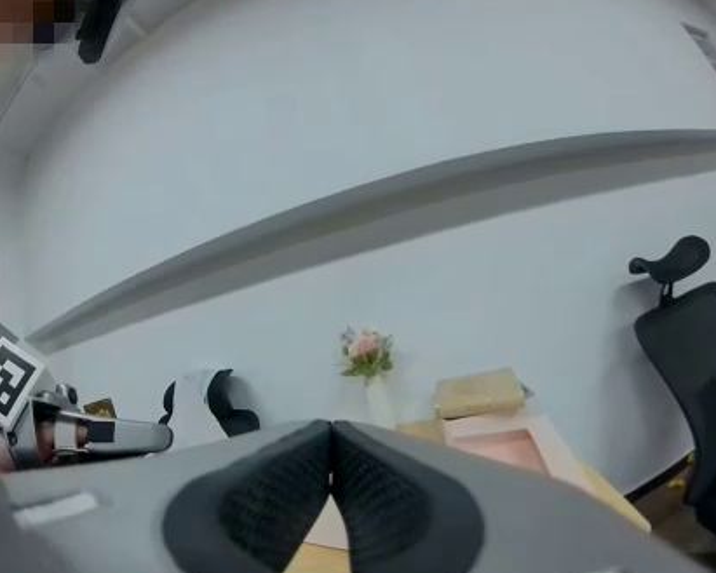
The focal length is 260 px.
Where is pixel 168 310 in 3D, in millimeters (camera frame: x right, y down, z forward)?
(-848, 109, 1002)

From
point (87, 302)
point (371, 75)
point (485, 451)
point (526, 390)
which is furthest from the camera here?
point (87, 302)

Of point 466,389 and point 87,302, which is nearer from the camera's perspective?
point 466,389

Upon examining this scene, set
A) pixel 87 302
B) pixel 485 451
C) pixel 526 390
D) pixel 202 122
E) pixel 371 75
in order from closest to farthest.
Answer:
pixel 485 451
pixel 526 390
pixel 371 75
pixel 202 122
pixel 87 302

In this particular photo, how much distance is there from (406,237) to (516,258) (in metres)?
0.378

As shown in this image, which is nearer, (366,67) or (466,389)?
(466,389)

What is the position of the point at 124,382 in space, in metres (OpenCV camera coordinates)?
(-1.214, 0.507, 1.026)

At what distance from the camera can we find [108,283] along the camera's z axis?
0.892 meters

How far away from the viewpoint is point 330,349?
88.8 centimetres

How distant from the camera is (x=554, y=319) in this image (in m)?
0.790

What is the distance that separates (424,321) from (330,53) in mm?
1023

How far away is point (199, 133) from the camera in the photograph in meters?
0.841

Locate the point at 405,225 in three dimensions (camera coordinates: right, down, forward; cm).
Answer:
(16.1, -20.7, 88.1)

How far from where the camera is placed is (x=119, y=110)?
95.7 cm

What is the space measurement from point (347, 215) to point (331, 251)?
0.142 m

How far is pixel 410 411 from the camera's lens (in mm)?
837

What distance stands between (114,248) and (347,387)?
1183 mm

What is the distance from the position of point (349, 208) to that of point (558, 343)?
0.859 m

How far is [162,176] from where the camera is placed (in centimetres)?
86.0

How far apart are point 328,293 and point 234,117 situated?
751 millimetres

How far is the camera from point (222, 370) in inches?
35.38

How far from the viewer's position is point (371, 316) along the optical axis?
2.872 ft

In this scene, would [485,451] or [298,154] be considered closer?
[485,451]
